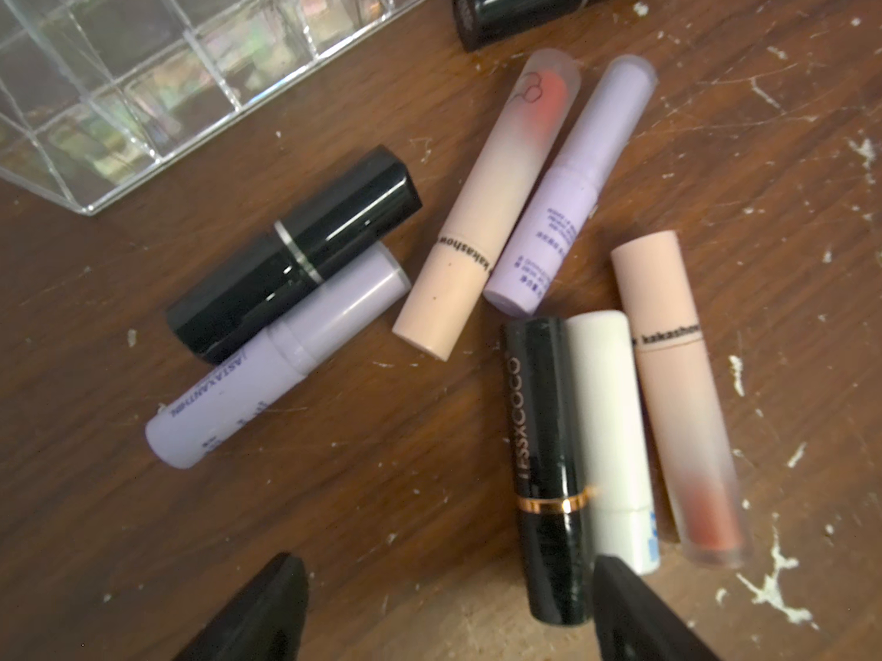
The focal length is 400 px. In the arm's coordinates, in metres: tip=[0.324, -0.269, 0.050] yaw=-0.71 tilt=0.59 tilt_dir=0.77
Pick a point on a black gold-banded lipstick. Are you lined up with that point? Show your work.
Black gold-banded lipstick: at (547, 473)
Where the gripper would land: (438, 522)
Gap right in the image ≈ 0.030 m
Gap up in the image ≈ 0.016 m
Image right, in the arm's axes = (cos(yaw), sin(yaw)) = (cos(-0.71), sin(-0.71)) = (0.758, -0.652)
Image up, in the arm's axes = (-sin(yaw), cos(yaw)) = (0.652, 0.758)
Move = gap right × image right + gap up × image up = 0.030 × (0.758, -0.652) + 0.016 × (0.652, 0.758) = (0.033, -0.007) m
Target = tip + move = (0.324, -0.269) + (0.033, -0.007) = (0.357, -0.276) m
Length of the move = √(0.033² + (-0.007)²) = 0.034 m
Lined up (within 0.02 m)? 0.034 ≥ 0.02, so no
